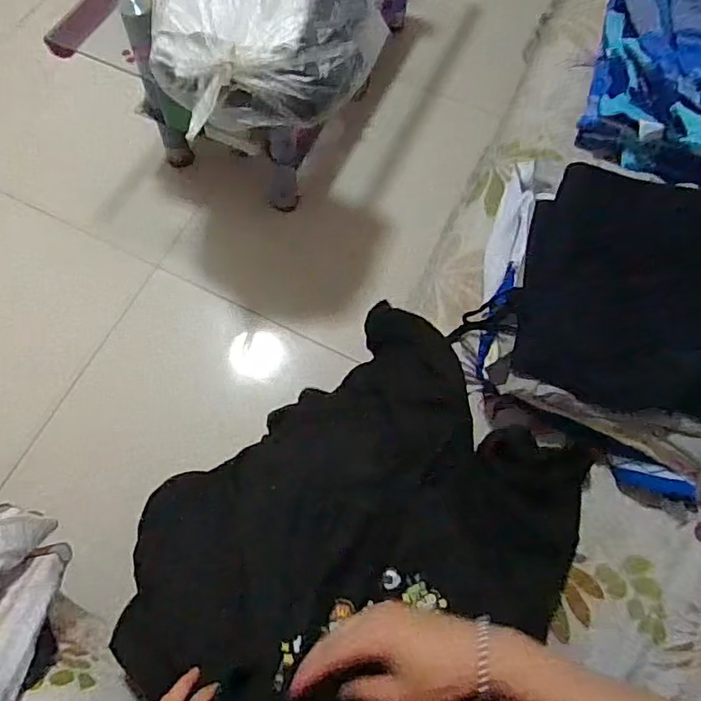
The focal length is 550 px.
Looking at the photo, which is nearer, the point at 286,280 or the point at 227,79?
the point at 227,79

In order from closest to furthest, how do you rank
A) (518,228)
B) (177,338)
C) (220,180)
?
(518,228)
(177,338)
(220,180)

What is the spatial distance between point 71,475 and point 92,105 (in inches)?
36.58

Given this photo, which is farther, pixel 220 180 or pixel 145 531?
pixel 220 180

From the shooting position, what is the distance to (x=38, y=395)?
3.648 feet

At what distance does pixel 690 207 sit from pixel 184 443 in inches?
38.79

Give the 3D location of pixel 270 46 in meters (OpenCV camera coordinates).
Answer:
(-0.126, -0.473, 0.806)

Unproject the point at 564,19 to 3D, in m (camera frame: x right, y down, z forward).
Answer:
(0.402, -0.632, 1.040)

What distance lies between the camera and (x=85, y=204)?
1425 mm

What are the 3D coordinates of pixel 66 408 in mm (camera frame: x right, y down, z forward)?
(-597, 118, 1114)

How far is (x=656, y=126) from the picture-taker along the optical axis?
2.554 ft

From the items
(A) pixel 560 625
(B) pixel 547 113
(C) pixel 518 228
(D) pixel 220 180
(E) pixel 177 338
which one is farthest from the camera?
(D) pixel 220 180

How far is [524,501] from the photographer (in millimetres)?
678

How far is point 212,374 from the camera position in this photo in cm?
120.9

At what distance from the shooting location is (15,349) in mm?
1156

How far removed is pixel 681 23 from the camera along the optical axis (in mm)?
864

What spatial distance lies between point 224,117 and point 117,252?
558 mm

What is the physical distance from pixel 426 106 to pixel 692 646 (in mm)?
1371

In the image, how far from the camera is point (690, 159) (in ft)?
2.525

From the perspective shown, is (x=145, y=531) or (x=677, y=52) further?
(x=677, y=52)

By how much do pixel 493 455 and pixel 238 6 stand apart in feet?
2.494

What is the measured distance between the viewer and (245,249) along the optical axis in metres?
1.403
